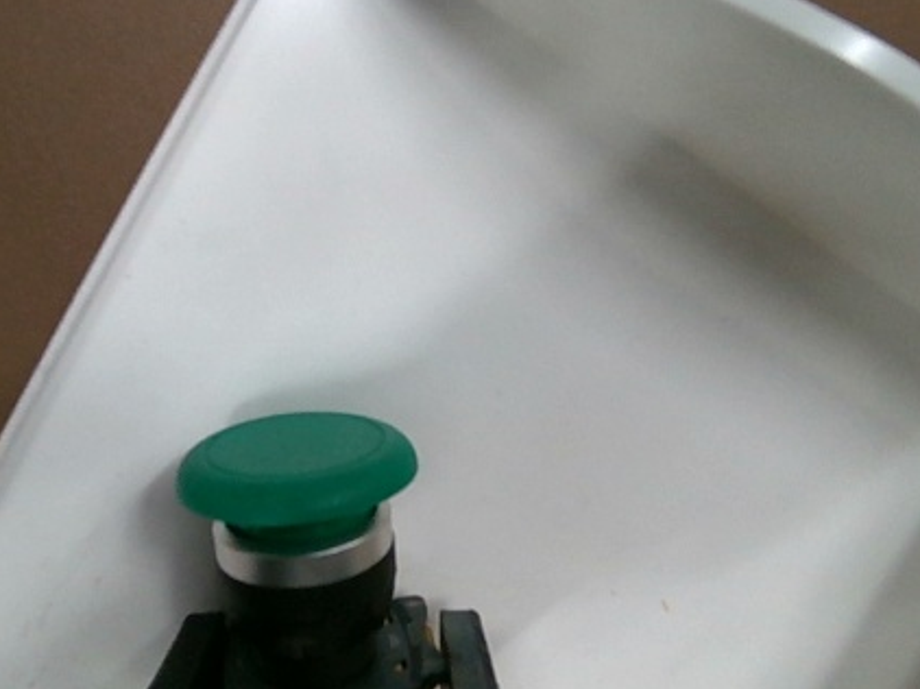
Query: The length of the green button is what, in cm?
Result: 3.7 cm.
Query: How far into the scene is the green button, counting from the camera, in cm?
Result: 13.0 cm.
